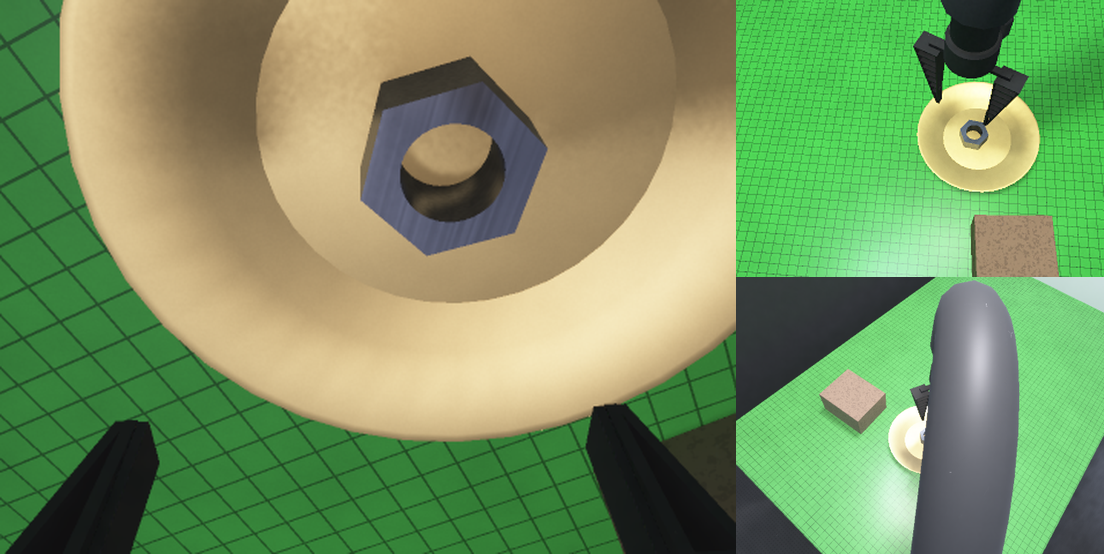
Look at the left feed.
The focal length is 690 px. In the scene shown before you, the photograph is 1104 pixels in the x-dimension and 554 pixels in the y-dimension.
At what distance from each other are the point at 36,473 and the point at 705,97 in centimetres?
24.0

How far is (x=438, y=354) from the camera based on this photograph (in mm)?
204

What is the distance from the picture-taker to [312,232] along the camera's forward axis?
0.189m

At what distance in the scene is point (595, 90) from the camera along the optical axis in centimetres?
16.8

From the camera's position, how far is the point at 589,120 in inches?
6.76

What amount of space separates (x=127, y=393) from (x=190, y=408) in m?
0.020

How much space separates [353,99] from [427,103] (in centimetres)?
2.7

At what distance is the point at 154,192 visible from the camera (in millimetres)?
170

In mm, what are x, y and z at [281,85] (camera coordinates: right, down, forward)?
(-21, -46, 167)

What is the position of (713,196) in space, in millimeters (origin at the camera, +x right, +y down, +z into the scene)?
(90, -21, 176)

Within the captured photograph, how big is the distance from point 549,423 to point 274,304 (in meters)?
0.090

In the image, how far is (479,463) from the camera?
0.800 feet

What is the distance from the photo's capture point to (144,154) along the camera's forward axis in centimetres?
16.5

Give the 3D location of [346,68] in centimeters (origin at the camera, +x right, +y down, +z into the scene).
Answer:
(-0.5, -5.0, 16.5)

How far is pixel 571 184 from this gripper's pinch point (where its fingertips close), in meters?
0.104

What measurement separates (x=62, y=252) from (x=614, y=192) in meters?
0.153

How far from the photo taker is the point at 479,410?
20.6 centimetres

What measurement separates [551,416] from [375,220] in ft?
0.263

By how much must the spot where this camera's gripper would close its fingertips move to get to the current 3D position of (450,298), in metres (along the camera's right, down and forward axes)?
(0.023, -0.018, 0.094)

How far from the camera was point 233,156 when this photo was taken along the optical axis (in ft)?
0.570
